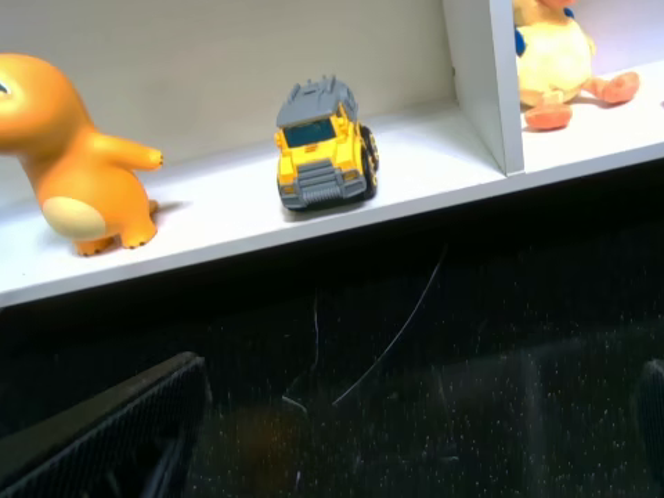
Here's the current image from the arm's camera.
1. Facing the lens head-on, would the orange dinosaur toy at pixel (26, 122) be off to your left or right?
Right.
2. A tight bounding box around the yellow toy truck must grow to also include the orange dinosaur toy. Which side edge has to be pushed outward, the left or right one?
Left.
